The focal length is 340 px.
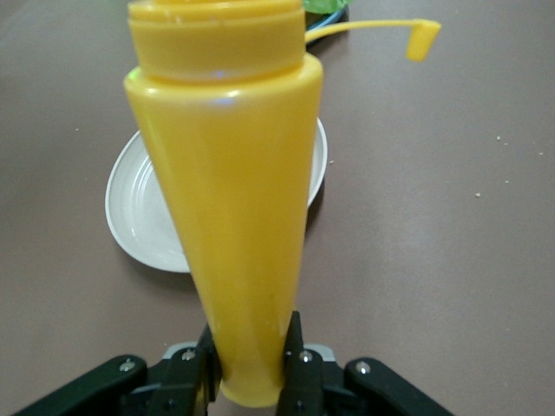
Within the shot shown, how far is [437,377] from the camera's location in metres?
0.194

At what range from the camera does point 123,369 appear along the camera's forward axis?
0.351 ft

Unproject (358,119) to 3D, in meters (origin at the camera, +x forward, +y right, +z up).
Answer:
(0.312, 0.073, 0.084)

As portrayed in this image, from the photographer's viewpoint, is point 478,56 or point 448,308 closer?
point 448,308

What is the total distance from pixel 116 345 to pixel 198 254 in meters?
0.215

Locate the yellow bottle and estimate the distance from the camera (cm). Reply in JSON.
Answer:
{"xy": [231, 191], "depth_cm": 7.0}

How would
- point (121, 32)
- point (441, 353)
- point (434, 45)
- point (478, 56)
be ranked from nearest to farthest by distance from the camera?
1. point (441, 353)
2. point (478, 56)
3. point (434, 45)
4. point (121, 32)

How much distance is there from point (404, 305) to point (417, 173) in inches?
4.24

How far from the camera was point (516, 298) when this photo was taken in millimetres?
206

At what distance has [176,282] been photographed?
0.264 metres

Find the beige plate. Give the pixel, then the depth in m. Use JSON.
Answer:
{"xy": [140, 208], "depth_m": 0.298}

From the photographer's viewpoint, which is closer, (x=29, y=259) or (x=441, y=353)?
(x=441, y=353)

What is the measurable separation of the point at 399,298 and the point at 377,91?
7.99 inches

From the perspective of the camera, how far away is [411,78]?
0.324 metres

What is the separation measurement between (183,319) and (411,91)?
283 millimetres

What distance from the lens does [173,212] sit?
0.076 meters

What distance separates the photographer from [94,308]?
0.268m

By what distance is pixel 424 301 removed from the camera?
8.56 inches

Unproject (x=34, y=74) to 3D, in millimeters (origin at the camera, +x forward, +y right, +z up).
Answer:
(494, -364, 200)
